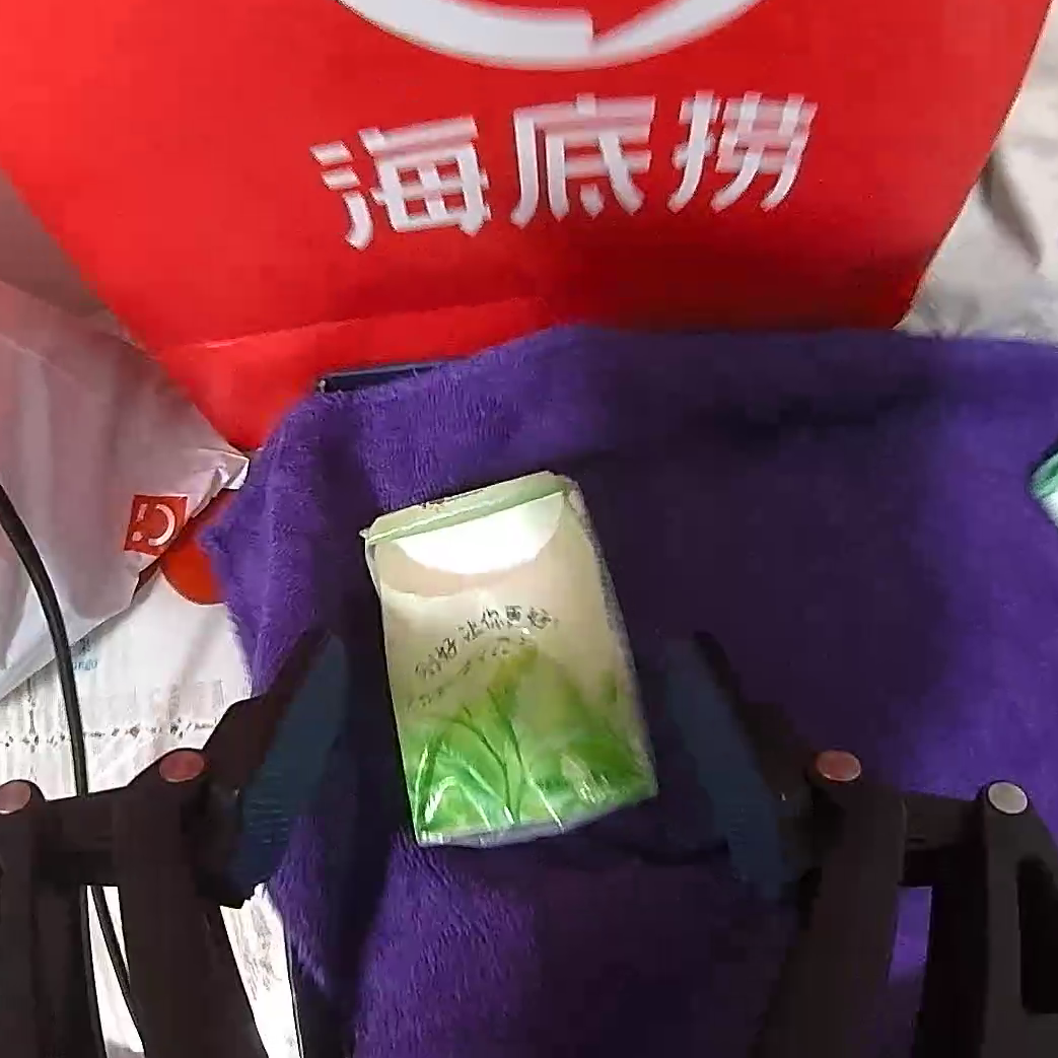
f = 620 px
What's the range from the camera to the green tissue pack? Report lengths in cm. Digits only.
12.6
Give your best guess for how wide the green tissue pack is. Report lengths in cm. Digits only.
5.2
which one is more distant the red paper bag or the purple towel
purple towel
